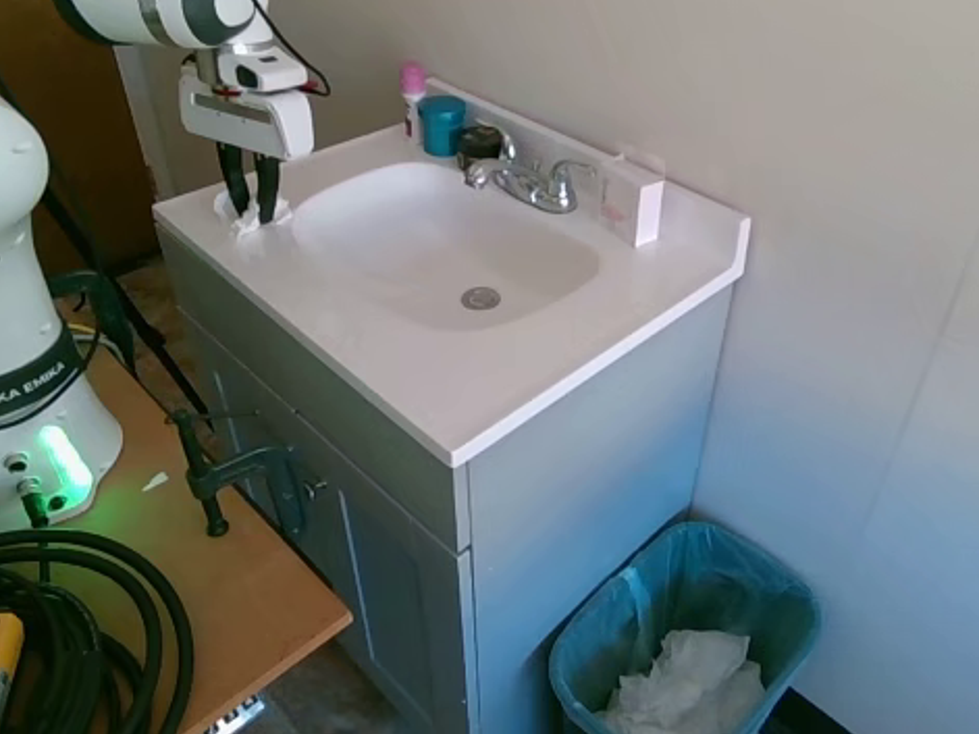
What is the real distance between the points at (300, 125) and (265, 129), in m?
0.043
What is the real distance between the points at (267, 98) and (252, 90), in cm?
2.5
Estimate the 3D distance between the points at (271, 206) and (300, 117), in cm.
13.8
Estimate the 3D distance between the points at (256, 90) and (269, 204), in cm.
15.8
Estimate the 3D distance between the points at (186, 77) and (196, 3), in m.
0.211
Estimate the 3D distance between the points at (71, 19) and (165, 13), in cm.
10.6
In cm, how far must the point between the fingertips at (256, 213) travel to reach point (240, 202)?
2.6
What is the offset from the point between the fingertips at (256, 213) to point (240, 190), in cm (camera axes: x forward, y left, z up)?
-0.3, 2.0, 2.9
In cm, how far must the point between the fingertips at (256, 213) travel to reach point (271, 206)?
3.6
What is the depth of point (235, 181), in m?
1.022
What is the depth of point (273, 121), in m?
0.924
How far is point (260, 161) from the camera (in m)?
0.973
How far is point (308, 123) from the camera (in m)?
0.941
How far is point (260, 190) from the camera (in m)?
0.993
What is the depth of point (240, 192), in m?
1.032
